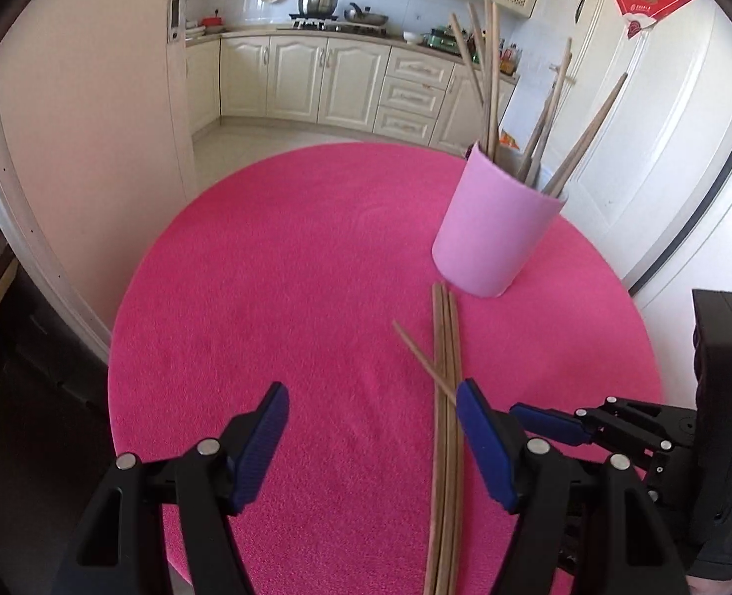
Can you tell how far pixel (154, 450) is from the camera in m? 0.136 m
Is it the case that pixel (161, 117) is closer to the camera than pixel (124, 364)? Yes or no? No
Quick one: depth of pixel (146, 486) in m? 0.055 m
